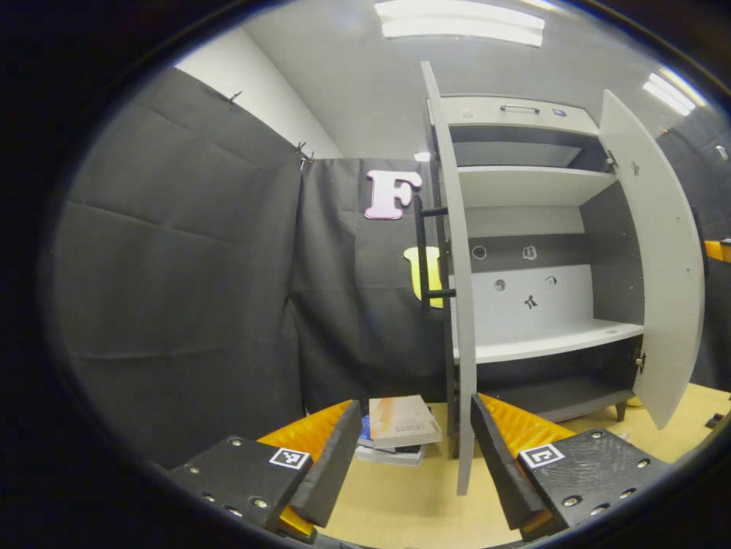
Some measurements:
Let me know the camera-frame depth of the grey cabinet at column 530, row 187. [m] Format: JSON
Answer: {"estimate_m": 0.523}
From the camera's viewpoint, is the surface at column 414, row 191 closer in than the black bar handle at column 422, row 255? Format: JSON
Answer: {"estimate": false}
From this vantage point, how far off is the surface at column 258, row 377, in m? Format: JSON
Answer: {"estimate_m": 0.767}
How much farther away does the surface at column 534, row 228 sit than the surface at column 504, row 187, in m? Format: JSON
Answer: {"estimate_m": 0.088}
